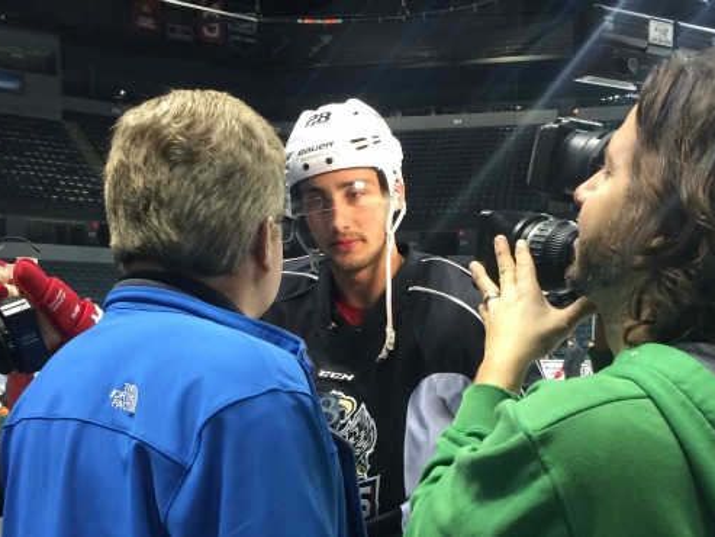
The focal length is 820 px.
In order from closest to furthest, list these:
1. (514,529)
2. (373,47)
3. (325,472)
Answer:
1. (514,529)
2. (325,472)
3. (373,47)

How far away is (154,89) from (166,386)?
56.5 feet

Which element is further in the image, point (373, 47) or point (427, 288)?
point (373, 47)

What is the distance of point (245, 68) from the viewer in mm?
17467

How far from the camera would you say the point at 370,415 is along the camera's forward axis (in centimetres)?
178

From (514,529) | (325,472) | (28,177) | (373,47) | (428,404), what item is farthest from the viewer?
(373,47)

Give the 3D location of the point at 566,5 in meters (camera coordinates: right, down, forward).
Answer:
(3.27, -4.12, 12.79)

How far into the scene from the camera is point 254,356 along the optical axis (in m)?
0.94

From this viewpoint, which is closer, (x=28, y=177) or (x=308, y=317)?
(x=308, y=317)

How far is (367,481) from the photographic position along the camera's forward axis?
1.75m

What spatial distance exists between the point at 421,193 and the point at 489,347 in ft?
48.6

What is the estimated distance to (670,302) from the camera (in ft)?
2.62

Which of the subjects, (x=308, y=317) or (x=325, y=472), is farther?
(x=308, y=317)

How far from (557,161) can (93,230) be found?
47.8 ft

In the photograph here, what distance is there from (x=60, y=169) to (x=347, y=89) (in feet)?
19.6

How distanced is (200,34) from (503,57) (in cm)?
594

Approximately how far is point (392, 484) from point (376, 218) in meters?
0.62

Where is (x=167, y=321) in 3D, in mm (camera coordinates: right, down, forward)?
(-221, 62, 966)

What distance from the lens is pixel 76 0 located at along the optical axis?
15.5 m

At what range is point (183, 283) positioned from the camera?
105cm

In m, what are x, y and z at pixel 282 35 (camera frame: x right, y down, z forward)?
(-1.55, -4.79, 17.02)

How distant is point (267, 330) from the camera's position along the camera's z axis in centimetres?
105

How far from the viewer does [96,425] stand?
0.93m
